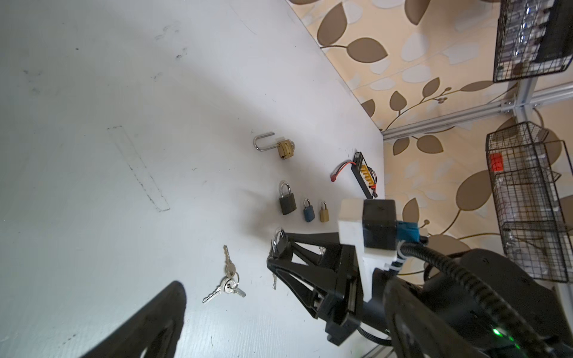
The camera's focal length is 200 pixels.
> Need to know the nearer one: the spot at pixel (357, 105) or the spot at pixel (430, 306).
the spot at pixel (430, 306)
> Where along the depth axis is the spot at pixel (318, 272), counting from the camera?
roughly 20.7 cm
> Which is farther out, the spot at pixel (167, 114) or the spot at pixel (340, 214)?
the spot at pixel (167, 114)
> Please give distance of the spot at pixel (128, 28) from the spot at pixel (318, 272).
roughly 31.1 cm
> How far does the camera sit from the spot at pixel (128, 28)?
roughly 20.9 cm
